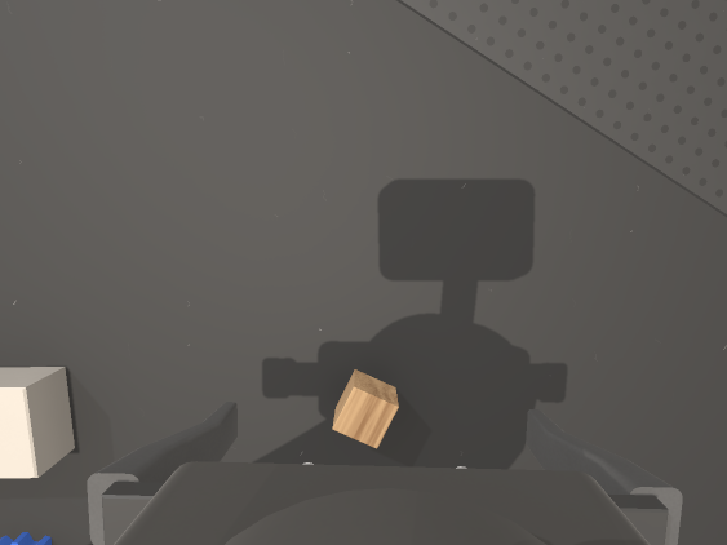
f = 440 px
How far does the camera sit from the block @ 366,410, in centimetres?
Estimated at 19.7 cm.
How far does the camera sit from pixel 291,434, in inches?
About 8.8 in.
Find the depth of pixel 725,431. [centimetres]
Maybe 22.2 cm.
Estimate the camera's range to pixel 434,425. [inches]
Maybe 8.7 in.
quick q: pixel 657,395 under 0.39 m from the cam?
Yes
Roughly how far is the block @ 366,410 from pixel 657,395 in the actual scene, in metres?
Close to 0.151 m.
